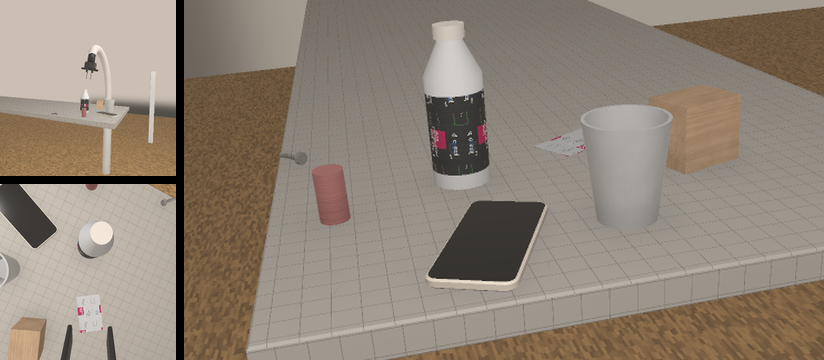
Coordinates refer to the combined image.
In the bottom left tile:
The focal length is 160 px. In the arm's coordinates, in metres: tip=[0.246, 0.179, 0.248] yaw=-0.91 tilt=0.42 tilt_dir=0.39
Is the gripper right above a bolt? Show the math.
Bolt: at (165, 201)
Going straight down, the gripper lands at: (79, 288)
Offset right in the picture ≈ 0.188 m
Offset up in the picture ≈ 0.203 m
Picture right, in the arm's axes = (cos(yaw), sin(yaw)) = (cos(-0.91), sin(-0.91)) = (0.614, -0.790)
Picture up, in the arm's axes = (-sin(yaw), cos(yaw)) = (0.790, 0.614)
Move = offset right × picture right + offset up × picture up = 0.188 × (0.614, -0.790) + 0.203 × (0.790, 0.614) = (0.276, -0.024) m
Target = tip + move = (0.246, 0.179) + (0.276, -0.024) = (0.522, 0.155) m
Distance to move = √(0.276² + (-0.024)²) = 0.277 m
Lined up (within 0.02 m)? 0.277 ≥ 0.02, so no
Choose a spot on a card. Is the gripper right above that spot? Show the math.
Card: at (89, 313)
Going straight down, the gripper lands at: (79, 288)
Offset right in the picture ≈ 0.025 m
Offset up in the picture ≈ -0.057 m
Picture right, in the arm's axes = (cos(yaw), sin(yaw)) = (cos(-0.91), sin(-0.91)) = (0.614, -0.790)
Picture up, in the arm's axes = (-sin(yaw), cos(yaw)) = (0.790, 0.614)
Move = offset right × picture right + offset up × picture up = 0.025 × (0.614, -0.790) + (-0.057) × (0.790, 0.614) = (-0.030, -0.055) m
Target = tip + move = (0.246, 0.179) + (-0.030, -0.055) = (0.216, 0.124) m
Distance to move = √((-0.030)² + (-0.055)²) = 0.063 m
Lined up (within 0.02 m)? 0.063 ≥ 0.02, so no
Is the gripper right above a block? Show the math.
Block: at (27, 339)
Going straight down, the gripper lands at: (79, 288)
Offset right in the picture ≈ -0.097 m
Offset up in the picture ≈ -0.086 m
Picture right, in the arm's axes = (cos(yaw), sin(yaw)) = (cos(-0.91), sin(-0.91)) = (0.614, -0.790)
Picture up, in the arm's axes = (-sin(yaw), cos(yaw)) = (0.790, 0.614)
Move = offset right × picture right + offset up × picture up = -0.097 × (0.614, -0.790) + (-0.086) × (0.790, 0.614) = (-0.127, 0.024) m
Target = tip + move = (0.246, 0.179) + (-0.127, 0.024) = (0.119, 0.203) m
Distance to move = √((-0.127)² + 0.024²) = 0.129 m
Lined up (within 0.02 m)? 0.129 ≥ 0.02, so no
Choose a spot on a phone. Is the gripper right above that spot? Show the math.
Phone: at (23, 214)
Going straight down, the gripper lands at: (79, 288)
Offset right in the picture ≈ -0.123 m
Offset up in the picture ≈ 0.158 m
Picture right, in the arm's axes = (cos(yaw), sin(yaw)) = (cos(-0.91), sin(-0.91)) = (0.614, -0.790)
Picture up, in the arm's axes = (-sin(yaw), cos(yaw)) = (0.790, 0.614)
Move = offset right × picture right + offset up × picture up = -0.123 × (0.614, -0.790) + 0.158 × (0.790, 0.614) = (0.049, 0.194) m
Target = tip + move = (0.246, 0.179) + (0.049, 0.194) = (0.295, 0.373) m
Distance to move = √(0.049² + 0.194²) = 0.200 m
Lined up (within 0.02 m)? 0.200 ≥ 0.02, so no
